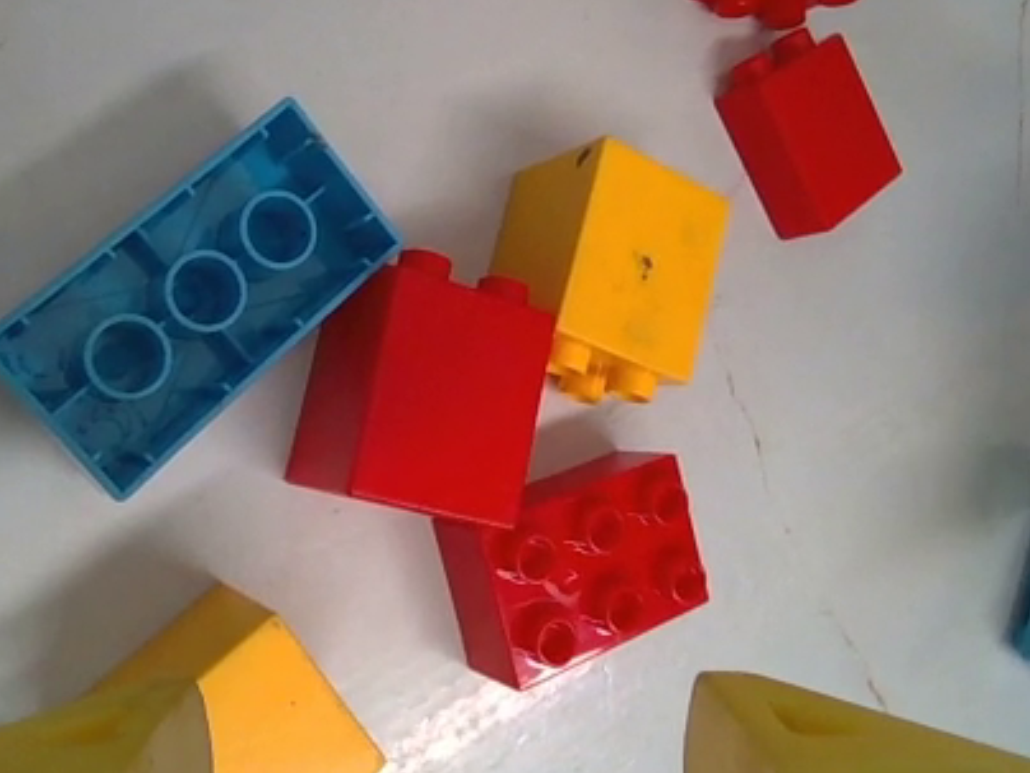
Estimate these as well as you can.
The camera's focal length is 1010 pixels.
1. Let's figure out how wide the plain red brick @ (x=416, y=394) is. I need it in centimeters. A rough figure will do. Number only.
4
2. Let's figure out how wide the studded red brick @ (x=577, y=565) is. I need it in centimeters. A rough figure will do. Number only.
4
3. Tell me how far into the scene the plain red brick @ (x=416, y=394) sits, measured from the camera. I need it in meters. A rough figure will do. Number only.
0.16
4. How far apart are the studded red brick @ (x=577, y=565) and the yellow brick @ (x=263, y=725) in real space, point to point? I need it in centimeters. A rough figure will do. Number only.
7
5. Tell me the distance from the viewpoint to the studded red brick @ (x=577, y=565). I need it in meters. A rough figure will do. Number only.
0.19
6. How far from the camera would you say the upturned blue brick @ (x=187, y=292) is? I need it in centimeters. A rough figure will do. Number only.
16
